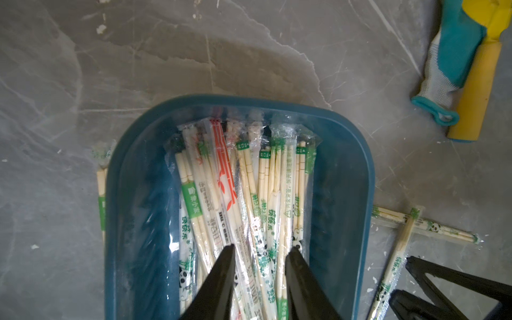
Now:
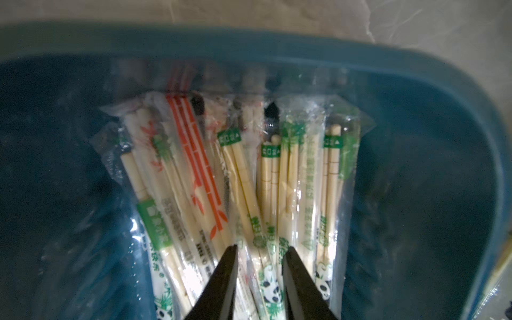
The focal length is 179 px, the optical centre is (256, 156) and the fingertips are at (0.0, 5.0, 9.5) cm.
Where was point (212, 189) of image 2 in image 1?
[230, 176]
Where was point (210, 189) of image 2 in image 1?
[229, 176]
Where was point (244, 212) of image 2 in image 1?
[248, 192]
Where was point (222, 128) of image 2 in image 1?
[238, 139]
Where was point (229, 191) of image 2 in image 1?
[239, 178]
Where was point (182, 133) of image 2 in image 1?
[215, 141]
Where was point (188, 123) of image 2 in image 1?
[219, 135]
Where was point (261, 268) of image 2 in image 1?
[257, 230]
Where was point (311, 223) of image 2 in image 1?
[289, 200]
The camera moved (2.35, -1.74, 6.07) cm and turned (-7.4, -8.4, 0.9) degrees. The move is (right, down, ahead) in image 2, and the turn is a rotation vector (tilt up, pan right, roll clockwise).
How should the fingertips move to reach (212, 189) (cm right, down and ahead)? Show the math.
In image 1: (230, 176)
Lens distortion: small
With the camera's turn undone = (230, 176) rotated by (7.4, 8.4, -0.9) degrees = (257, 153)
Parallax in x = 257 − 212 = 45 px
Pixels from centre = 257 − 256 = 1 px
Depth = (focal length × move right − pixels from centre × move ahead) / parallax = (179 × 2.35 − 1 × 6.07) / 45 = (420.65 − 6.07) / 45 = 414.58 / 45 = 9.2 cm
Right of the camera = (x − centre x) × depth / focal length = (212 − 256) × 9.2 / 179 = -2.3 cm
Down from the camera = (y − centre y) × depth / focal length = (189 − 156) × 9.2 / 179 = 1.7 cm
Offset = (right, down, depth) − fingertips = (-2.3, 1.7, 9.2) − (0.0, 5.0, 9.5) = (-2.3, -3.3, -0.3) cm
Would the fingertips close on that exact spot? no
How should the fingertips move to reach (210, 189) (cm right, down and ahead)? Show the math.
In image 1: (229, 176)
Lens distortion: small
With the camera's turn undone = (229, 176) rotated by (7.4, 8.4, -0.9) degrees = (256, 153)
Parallax in x = 256 − 210 = 46 px
Pixels from centre = 256 − 256 = 0 px
Depth = (focal length × move right − pixels from centre × move ahead) / parallax = (179 × 2.35 − 0 × 6.07) / 46 = (420.65 − 0) / 46 = 420.65 / 46 = 9.1 cm
Right of the camera = (x − centre x) × depth / focal length = (210 − 256) × 9.1 / 179 = -2.3 cm
Down from the camera = (y − centre y) × depth / focal length = (189 − 156) × 9.1 / 179 = 1.7 cm
Offset = (right, down, depth) − fingertips = (-2.3, 1.7, 9.1) − (0.0, 5.0, 9.5) = (-2.3, -3.3, -0.4) cm
Would the fingertips close on that exact spot? no
